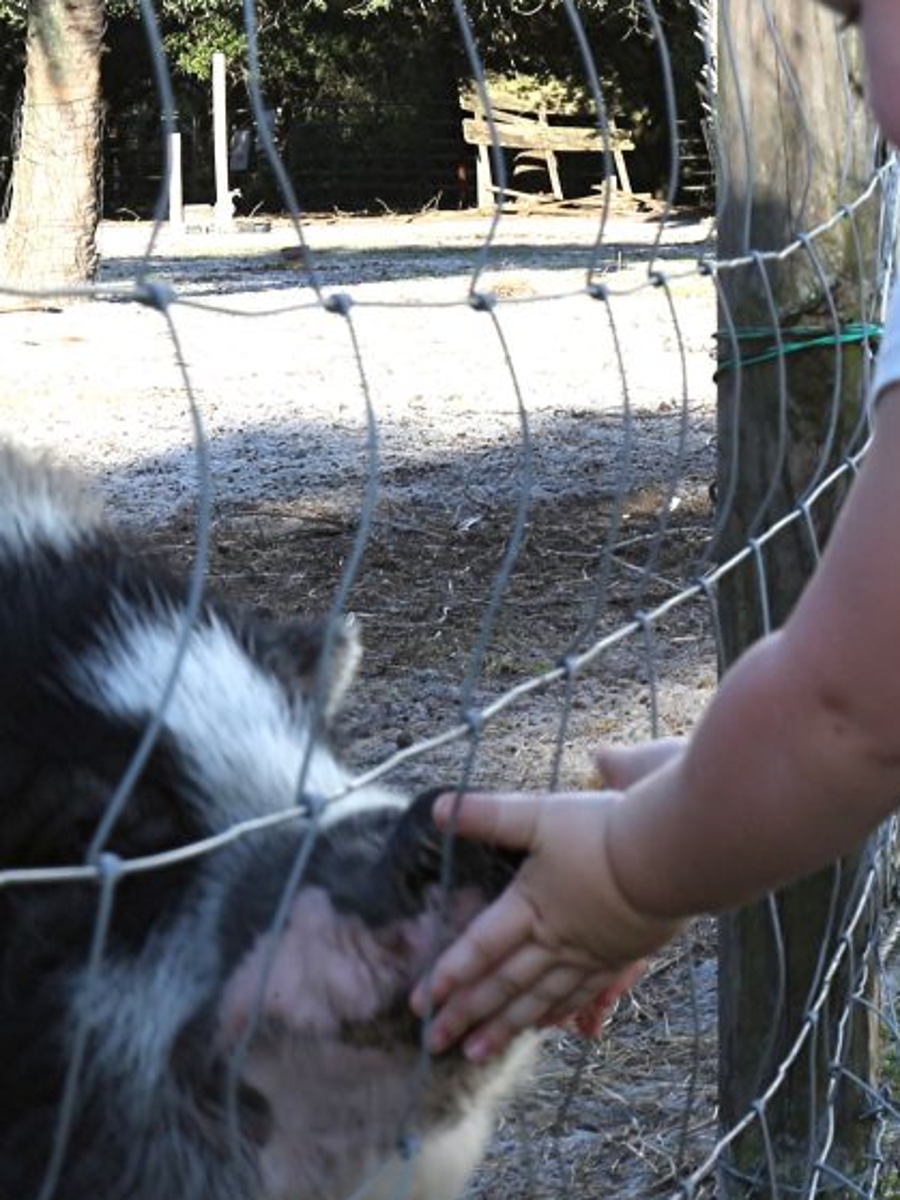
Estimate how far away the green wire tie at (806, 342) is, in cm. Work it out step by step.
Opposite edges: (717, 355), (879, 333)
Actual size ≈ 15.9 cm
Size in pixels = √((879 − 717)² + (355 − 333)²) = 163 px
Focal length ≈ 2620 px
Distance = focal length × actual size ÷ size in pixels = 2620 × 15.9 ÷ 163 = 255.6 cm
